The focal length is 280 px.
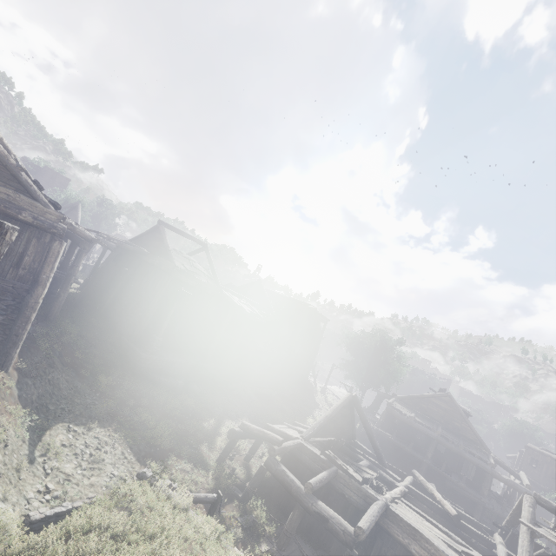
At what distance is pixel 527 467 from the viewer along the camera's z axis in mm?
28766

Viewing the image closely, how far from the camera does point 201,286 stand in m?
22.3

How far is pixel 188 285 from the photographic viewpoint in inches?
846

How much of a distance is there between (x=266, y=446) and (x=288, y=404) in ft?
31.5

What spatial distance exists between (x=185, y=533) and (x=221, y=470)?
337 inches

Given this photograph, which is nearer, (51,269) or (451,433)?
(51,269)

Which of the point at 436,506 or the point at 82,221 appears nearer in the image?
the point at 436,506

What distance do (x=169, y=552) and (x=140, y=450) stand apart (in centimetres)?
844

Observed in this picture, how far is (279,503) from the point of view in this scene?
44.4ft

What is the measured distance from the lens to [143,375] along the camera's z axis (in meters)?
17.5

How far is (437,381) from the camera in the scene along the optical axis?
67.7 metres

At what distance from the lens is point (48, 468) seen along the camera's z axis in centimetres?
910

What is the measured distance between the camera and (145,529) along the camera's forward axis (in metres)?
5.30

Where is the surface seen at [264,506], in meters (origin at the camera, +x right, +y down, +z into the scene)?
(-0.63, 10.65, 12.94)

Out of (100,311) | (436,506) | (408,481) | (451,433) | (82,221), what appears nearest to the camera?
(436,506)

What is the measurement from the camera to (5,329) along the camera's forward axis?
9.96m

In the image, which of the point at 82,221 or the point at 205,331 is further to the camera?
the point at 82,221

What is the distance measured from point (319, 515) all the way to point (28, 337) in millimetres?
14594

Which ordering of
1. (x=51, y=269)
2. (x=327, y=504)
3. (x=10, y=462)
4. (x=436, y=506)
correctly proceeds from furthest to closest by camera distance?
(x=436, y=506)
(x=327, y=504)
(x=51, y=269)
(x=10, y=462)

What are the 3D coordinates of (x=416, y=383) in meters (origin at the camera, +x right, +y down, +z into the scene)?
(33.46, 25.49, 67.12)

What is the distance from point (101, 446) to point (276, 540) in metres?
8.00

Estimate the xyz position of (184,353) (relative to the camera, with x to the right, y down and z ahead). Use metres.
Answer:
(-7.55, 6.08, 22.48)

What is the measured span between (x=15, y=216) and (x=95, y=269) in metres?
19.2
